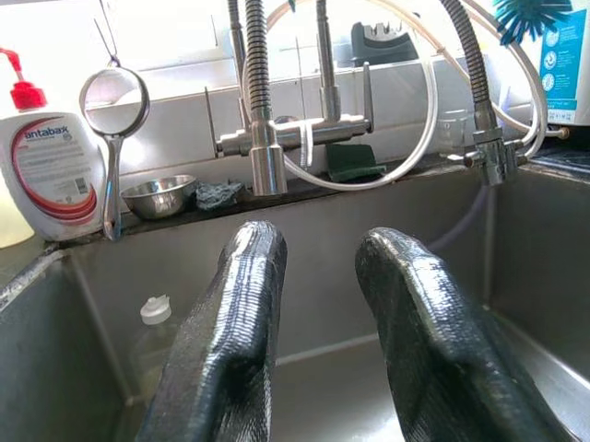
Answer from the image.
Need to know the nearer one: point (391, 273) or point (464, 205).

point (391, 273)

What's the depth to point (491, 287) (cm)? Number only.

52.5

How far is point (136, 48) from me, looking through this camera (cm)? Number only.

50.5

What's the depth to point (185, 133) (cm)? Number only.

45.4

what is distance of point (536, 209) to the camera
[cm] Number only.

42.6

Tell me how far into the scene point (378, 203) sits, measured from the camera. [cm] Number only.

46.5

